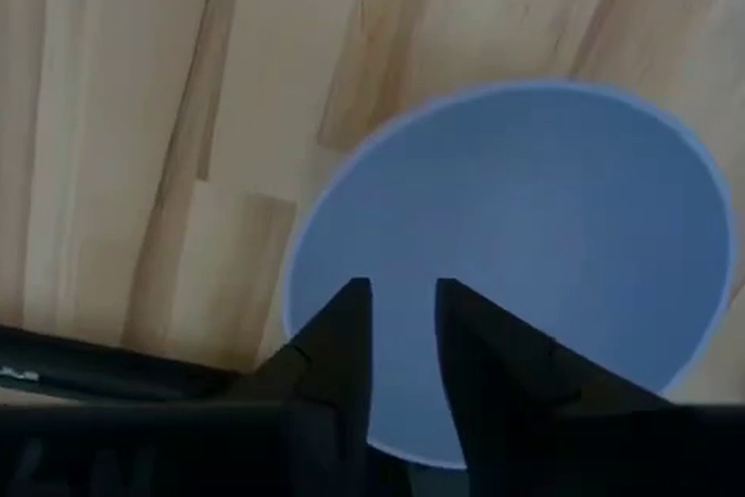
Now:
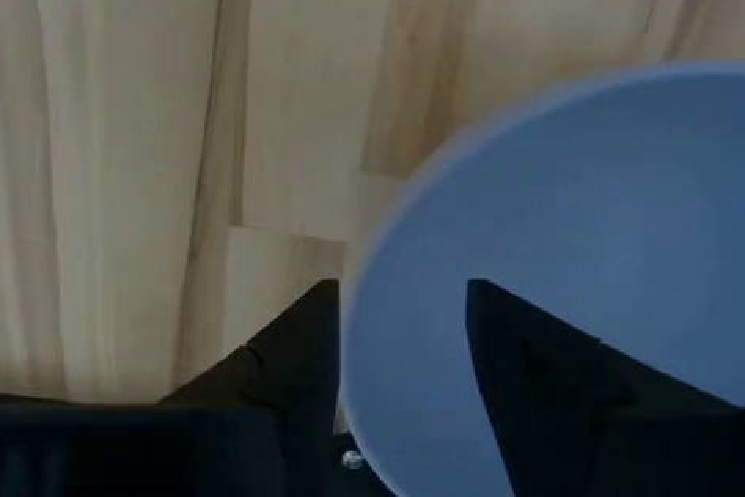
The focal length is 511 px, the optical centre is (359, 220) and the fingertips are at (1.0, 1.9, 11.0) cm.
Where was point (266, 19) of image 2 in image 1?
[249, 5]
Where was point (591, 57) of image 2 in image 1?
[512, 66]
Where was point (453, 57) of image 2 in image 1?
[401, 56]
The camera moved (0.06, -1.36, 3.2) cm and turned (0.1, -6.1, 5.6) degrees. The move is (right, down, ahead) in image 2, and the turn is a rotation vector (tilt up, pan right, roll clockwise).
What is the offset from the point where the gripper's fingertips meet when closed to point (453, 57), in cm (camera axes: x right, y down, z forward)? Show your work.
In image 1: (401, 56)
Lens distortion: small
Without the rotation = (401, 56) rotated by (-0.1, 6.1, -5.6) degrees = (440, 49)
Disparity in x = 440 - 453 = -13 px
Pixels from centre = 440 - 359 = 81 px
Depth = (focal length * move right - pixels from centre * move ahead) / disparity = (511 * 0.06 - 81 * 3.2) / (-13) = (30.66 - 259.2) / (-13) = -228.54 / (-13) = 17.6 cm
Right of the camera = (x - centre x) * depth / focal length = (453 - 359) * 17.6 / 511 = 3.2 cm
Down from the camera = (y - centre y) * depth / focal length = (57 - 220) * 17.6 / 511 = -5.6 cm
Offset = (right, down, depth) - fingertips = (3.2, -5.6, 17.6) - (1.0, 1.9, 11.0) = (2.2, -7.5, 6.6) cm
If I closed now, would that point be between the fingertips? no
